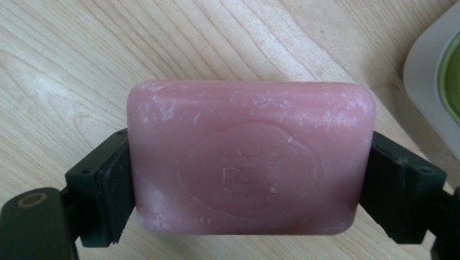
The estimated width of the pink soap bar is forty-six millimetres.
The physical length of the pink soap bar comes to roughly seventy-one millimetres.
Given the pink soap bar and the green soap dish at (432, 66), the farther one from the lens is the green soap dish.
